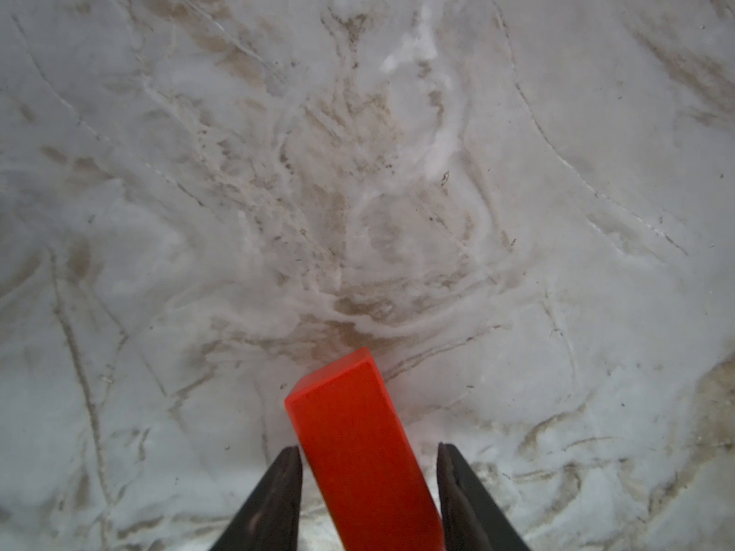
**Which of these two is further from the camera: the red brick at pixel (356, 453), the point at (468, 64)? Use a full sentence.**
Seen from the camera, of the red brick at pixel (356, 453) and the point at (468, 64) the further one is the point at (468, 64).

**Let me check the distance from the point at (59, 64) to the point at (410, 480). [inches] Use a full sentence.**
Going straight from the point at (59, 64) to the point at (410, 480) covers 8 inches.

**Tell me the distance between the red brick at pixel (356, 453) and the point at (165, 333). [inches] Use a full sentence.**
The direct distance between the red brick at pixel (356, 453) and the point at (165, 333) works out to 3 inches.

